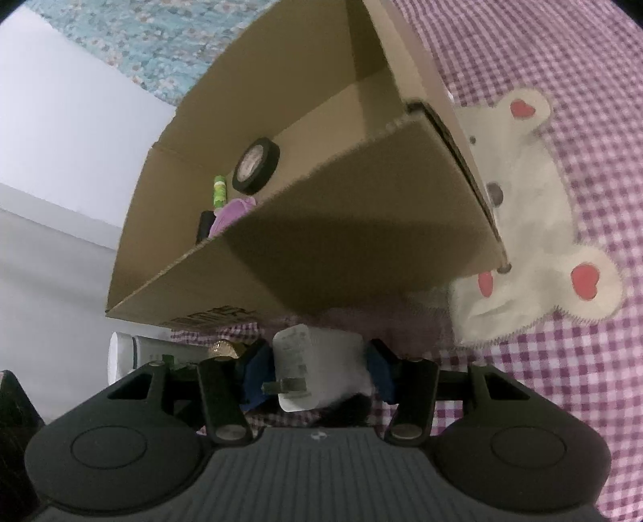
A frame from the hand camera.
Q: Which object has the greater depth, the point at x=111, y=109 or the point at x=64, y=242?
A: I think the point at x=64, y=242.
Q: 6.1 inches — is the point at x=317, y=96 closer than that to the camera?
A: no
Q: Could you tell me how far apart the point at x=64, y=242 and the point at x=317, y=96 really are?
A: approx 42.5 inches
